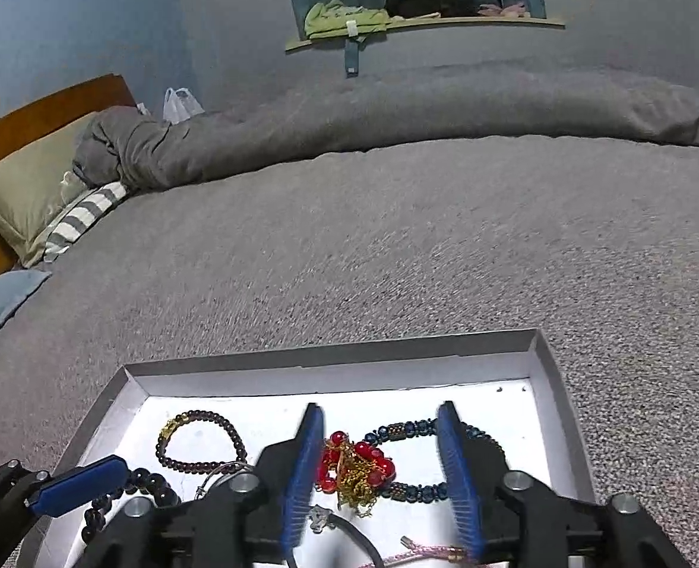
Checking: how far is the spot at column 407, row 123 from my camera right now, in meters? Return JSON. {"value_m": 0.631}
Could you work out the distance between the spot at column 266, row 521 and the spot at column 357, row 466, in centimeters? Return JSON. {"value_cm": 9.5}
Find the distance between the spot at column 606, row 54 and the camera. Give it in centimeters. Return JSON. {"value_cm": 144.4}
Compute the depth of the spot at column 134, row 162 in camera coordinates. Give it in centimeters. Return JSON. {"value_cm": 87.5}
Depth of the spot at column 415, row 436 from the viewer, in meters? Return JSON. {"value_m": 0.173}
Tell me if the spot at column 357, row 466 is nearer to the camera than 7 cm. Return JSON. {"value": false}
